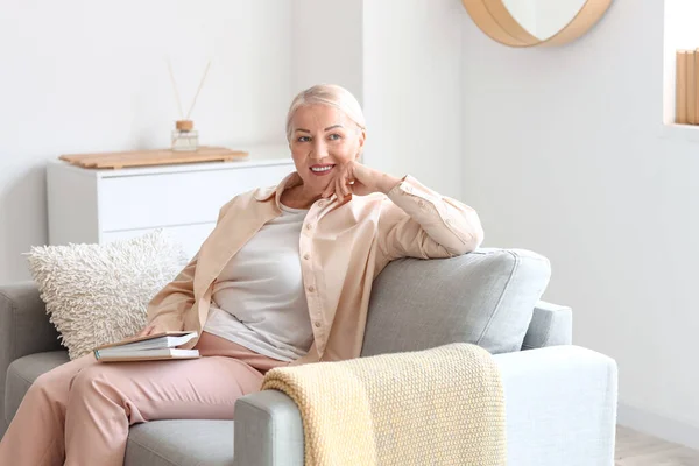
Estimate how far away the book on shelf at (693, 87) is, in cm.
346.1
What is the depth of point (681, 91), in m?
3.49
